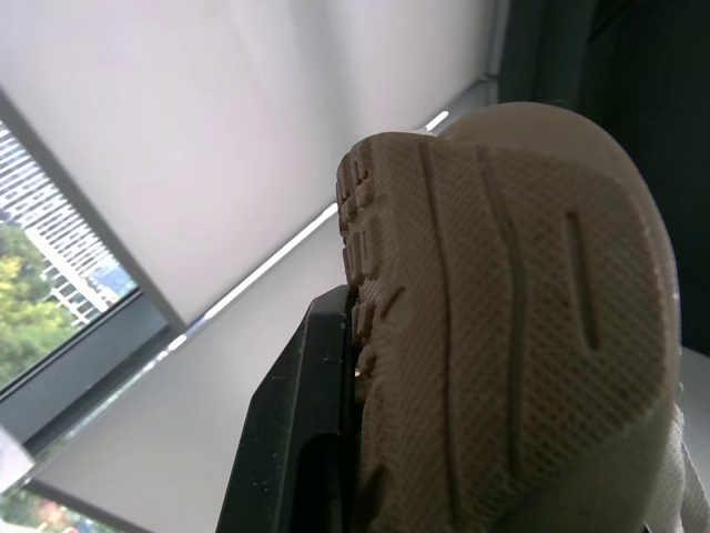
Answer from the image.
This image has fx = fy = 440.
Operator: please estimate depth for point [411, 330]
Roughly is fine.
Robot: That's 0.06 meters.
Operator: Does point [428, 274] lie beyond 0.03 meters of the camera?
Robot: Yep
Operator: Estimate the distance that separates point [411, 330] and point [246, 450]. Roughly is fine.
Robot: About 0.03 meters apart.
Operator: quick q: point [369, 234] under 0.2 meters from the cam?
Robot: Yep
